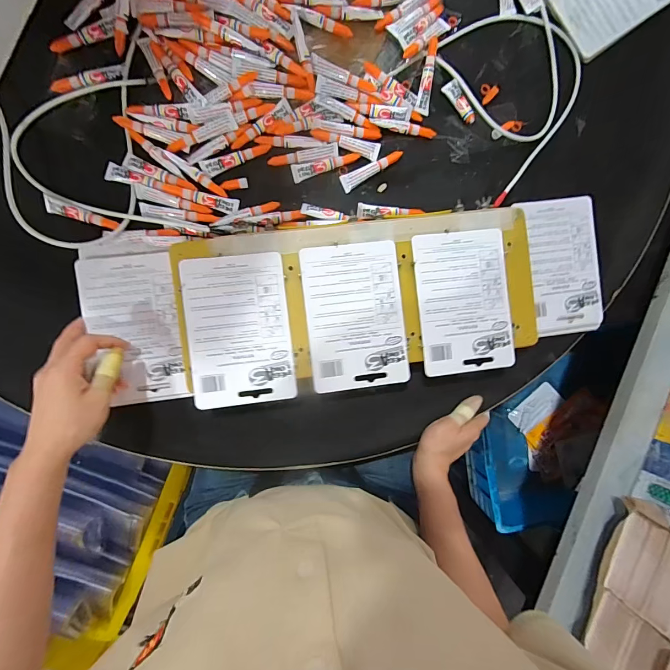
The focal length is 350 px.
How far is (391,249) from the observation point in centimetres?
40.8

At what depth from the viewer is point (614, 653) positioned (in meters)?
0.43

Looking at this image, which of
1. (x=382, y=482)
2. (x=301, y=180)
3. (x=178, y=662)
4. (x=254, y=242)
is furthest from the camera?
(x=382, y=482)

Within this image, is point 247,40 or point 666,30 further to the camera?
point 666,30

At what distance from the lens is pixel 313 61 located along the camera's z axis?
0.42m

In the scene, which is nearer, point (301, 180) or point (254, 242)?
point (254, 242)

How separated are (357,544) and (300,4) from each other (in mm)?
565

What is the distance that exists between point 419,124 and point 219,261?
11.74 inches

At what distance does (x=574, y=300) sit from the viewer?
0.47 metres

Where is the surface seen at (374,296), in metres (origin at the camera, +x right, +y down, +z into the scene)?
(0.046, -0.045, 0.408)

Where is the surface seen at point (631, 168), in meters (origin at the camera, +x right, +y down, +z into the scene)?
(0.412, -0.231, 0.493)

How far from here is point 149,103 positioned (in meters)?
0.41

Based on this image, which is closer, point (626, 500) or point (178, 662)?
point (178, 662)

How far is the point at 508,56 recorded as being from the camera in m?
0.46

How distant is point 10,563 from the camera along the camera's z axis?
10.84 inches

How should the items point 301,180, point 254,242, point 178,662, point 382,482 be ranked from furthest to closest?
point 382,482, point 301,180, point 254,242, point 178,662

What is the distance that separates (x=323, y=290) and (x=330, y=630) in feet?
0.98

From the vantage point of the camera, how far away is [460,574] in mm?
381

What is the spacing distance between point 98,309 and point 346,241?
0.961 feet

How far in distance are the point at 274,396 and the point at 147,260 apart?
216mm

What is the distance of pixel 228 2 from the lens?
0.41 m

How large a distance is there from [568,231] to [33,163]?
0.66 meters

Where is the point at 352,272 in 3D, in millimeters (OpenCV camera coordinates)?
(21, -72, 406)
